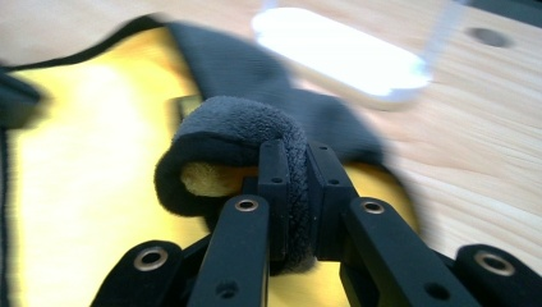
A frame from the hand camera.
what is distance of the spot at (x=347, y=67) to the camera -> Around 257 mm.
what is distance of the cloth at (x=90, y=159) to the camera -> Around 185 mm.
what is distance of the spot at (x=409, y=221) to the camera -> Around 175 mm.
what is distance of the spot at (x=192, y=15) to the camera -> Around 322 mm.
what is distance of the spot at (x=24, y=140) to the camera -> Around 190 mm.
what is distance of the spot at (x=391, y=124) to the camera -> Around 231 mm.
